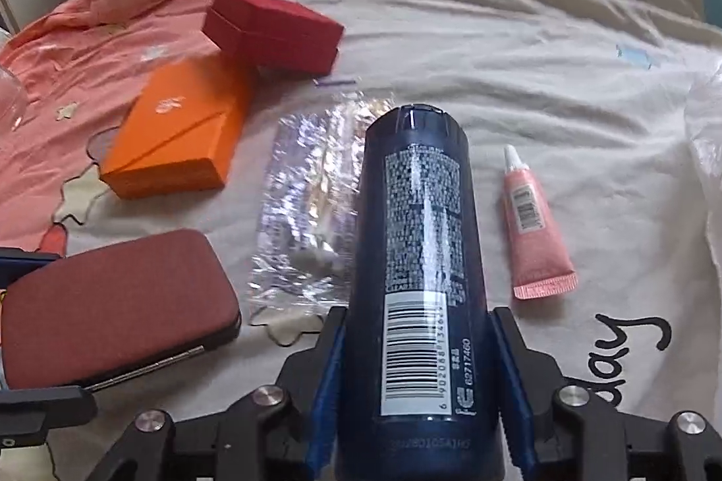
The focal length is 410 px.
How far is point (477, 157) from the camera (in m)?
0.19
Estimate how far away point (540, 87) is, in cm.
21.9
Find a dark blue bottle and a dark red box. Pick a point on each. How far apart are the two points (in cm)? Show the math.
Dark blue bottle: pixel (416, 399), depth ~ 8.3 cm
Dark red box: pixel (266, 30), depth ~ 19.2 cm
Difference in the image plane ~ 16.4 cm
Depth difference = 19.2 - 8.3 = 10.9 cm
Straight-line distance = sqrt(difference in the image plane**2 + depth difference**2) = sqrt(16.4**2 + 10.9**2) = 19.7 cm
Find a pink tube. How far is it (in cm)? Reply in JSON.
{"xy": [541, 265], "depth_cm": 14.9}
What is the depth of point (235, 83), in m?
0.21
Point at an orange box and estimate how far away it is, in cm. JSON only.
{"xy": [178, 137], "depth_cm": 18.3}
